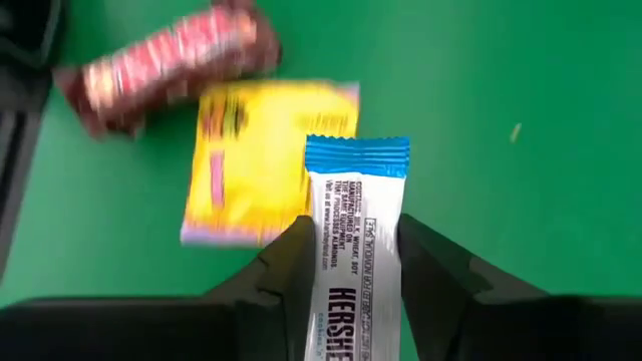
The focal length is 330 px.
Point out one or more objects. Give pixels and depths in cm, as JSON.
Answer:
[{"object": "blue-white bar", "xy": [357, 266], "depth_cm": 9.4}, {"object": "yellow square packet", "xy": [268, 159], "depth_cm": 14.8}, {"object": "dark brown bar", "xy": [172, 58], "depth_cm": 13.5}]

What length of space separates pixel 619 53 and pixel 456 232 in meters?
0.129

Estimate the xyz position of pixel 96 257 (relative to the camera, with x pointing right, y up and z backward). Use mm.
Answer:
(-101, -35, -147)

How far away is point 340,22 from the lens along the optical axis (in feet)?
0.561

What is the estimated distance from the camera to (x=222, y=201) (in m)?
0.145

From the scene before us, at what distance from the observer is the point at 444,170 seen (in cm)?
15.5

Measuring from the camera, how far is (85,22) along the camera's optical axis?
0.171 m

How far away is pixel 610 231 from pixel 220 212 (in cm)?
17.8

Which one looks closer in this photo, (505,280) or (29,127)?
(505,280)

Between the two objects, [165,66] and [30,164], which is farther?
[30,164]

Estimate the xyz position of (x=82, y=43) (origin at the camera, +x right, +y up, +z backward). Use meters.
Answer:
(-0.123, 0.071, -0.169)

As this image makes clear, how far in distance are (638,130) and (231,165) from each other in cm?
19.7

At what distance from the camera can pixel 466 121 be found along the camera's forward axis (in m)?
0.160

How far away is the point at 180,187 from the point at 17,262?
79mm

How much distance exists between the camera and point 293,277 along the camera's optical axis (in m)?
0.067

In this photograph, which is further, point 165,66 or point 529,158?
point 529,158

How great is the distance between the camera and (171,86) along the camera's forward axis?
0.445 ft

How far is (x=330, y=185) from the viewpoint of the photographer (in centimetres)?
9.8
